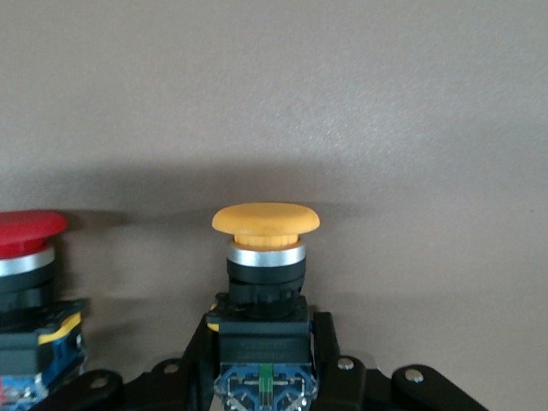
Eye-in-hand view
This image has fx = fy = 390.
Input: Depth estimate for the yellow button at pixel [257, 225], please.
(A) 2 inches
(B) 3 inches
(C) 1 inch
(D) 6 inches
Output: D
